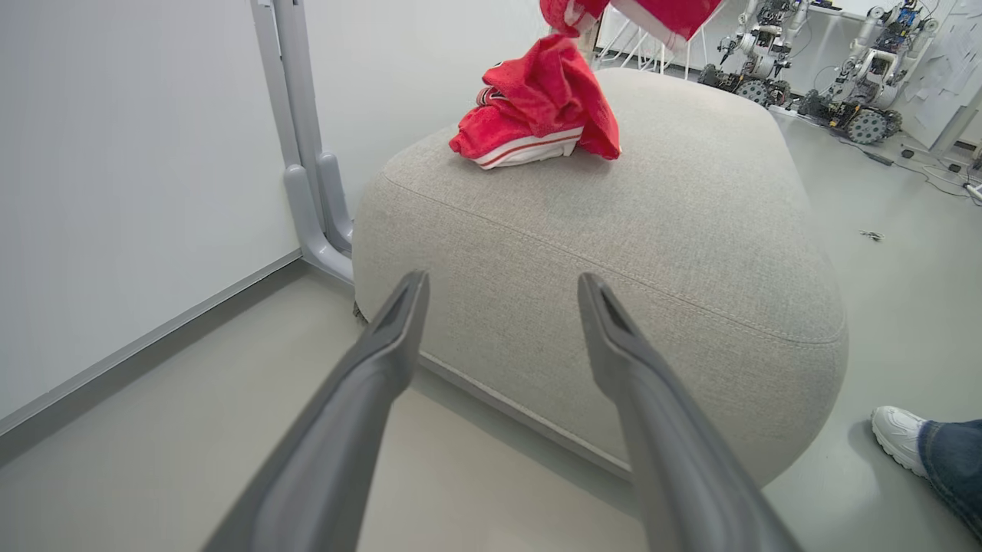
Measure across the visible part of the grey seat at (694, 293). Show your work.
Actual size ≈ 51.1 cm
Opposite edges: (420, 140), (844, 378)
Size in the image = √((844 - 420)² + (378 - 140)²) = 486 px
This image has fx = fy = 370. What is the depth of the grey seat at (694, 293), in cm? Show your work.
Depth = focal length · actual size / size in the image = 370 · 51.1 / 486 = 38.9 cm
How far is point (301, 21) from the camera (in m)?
0.549
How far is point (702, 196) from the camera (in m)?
0.425
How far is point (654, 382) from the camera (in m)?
0.070
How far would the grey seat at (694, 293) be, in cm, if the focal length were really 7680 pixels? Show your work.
Depth = focal length · actual size / size in the image = 7680 · 51.1 / 486 = 807.5 cm
